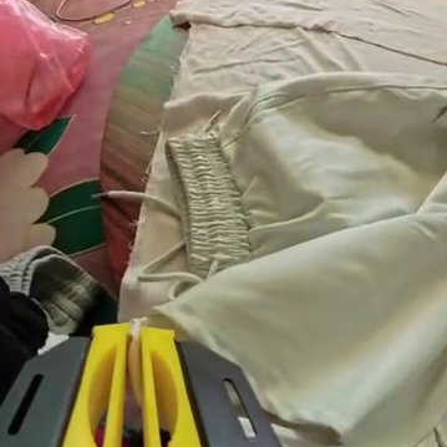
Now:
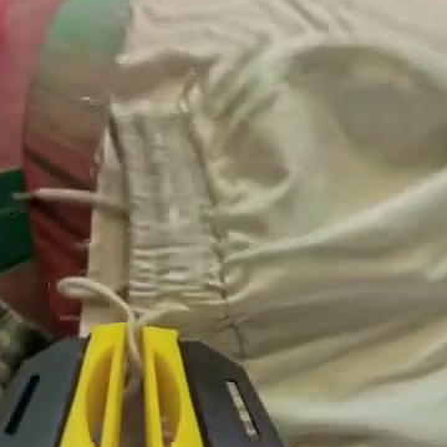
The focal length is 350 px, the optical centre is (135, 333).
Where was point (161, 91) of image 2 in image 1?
[195, 125]
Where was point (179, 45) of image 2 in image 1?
[211, 91]
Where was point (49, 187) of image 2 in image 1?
[116, 189]
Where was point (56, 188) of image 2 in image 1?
[121, 190]
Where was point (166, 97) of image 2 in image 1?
[200, 129]
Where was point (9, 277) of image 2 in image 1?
[87, 253]
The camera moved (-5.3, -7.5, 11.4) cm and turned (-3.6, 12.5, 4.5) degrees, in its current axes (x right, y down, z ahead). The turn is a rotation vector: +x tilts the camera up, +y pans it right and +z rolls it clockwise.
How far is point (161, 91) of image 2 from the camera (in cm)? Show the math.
In image 1: (195, 125)
Lens distortion: too large to triangulate
Depth by eye ≈ 25.6 cm
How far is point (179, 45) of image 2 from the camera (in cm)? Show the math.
In image 1: (211, 91)
Lens distortion: too large to triangulate
Depth by eye ≈ 26.8 cm
